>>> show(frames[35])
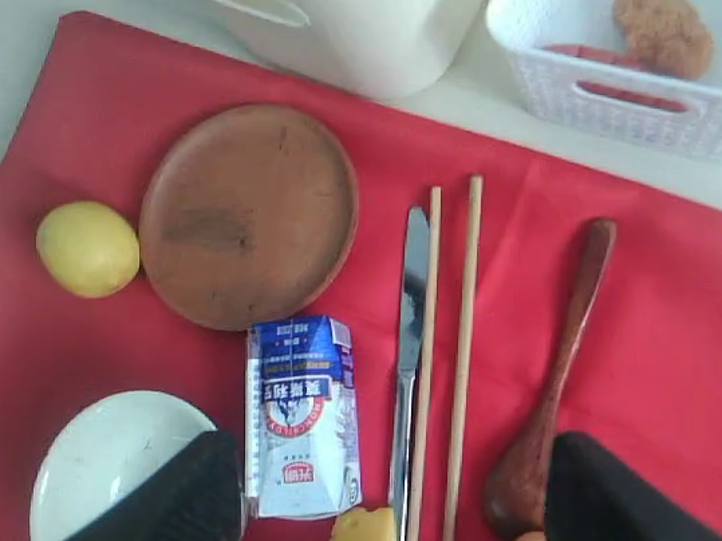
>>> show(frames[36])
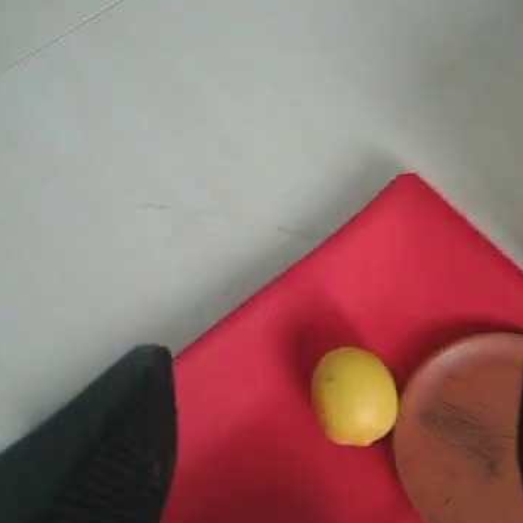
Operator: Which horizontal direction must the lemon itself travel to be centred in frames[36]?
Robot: left
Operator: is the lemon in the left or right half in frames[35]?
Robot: left
